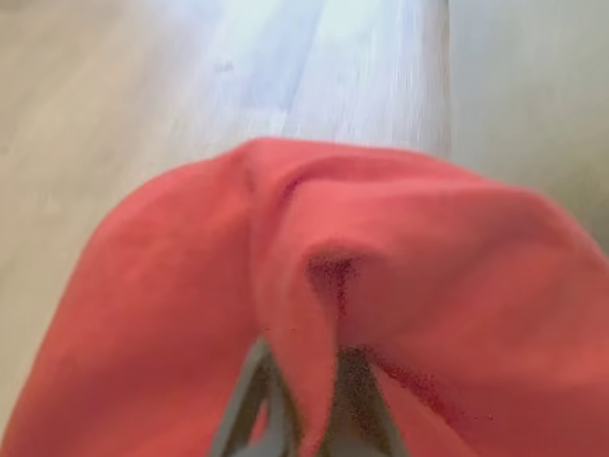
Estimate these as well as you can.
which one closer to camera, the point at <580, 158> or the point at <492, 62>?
the point at <580, 158>
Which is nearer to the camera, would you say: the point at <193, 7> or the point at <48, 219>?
the point at <48, 219>
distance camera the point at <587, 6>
roughly 68.8 cm
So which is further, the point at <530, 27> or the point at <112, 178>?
the point at <112, 178>
